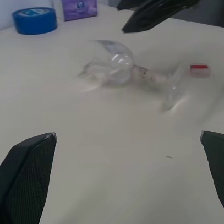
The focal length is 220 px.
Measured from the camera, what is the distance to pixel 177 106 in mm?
306

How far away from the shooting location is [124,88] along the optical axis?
34.1 cm

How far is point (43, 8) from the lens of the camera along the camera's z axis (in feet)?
2.027

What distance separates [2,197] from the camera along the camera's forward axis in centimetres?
5.7

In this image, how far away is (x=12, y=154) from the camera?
0.235 feet

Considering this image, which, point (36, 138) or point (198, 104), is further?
point (198, 104)

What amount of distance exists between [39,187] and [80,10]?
675 mm

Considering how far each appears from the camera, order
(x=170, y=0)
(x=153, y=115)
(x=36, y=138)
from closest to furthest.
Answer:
(x=36, y=138) → (x=170, y=0) → (x=153, y=115)

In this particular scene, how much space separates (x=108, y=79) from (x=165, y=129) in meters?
0.119

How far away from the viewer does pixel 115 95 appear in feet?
1.074

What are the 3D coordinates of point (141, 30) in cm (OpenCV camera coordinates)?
(3.1, -8.7, 23.1)

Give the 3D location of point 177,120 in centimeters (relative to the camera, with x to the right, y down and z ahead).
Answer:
(8.6, 1.1, 28.4)

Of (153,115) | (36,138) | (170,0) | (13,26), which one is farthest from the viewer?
(13,26)

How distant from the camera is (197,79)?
1.178ft

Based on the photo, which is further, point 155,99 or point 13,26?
point 13,26

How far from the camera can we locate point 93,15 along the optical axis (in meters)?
0.684

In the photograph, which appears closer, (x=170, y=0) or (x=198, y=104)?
(x=170, y=0)

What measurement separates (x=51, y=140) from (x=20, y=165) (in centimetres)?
3.1

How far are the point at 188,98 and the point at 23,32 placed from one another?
470 millimetres

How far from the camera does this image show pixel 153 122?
11.08 inches

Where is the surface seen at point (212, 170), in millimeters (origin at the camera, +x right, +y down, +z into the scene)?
(44, 26, 92)

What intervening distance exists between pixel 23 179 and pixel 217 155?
0.075 meters

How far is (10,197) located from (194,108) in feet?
0.930
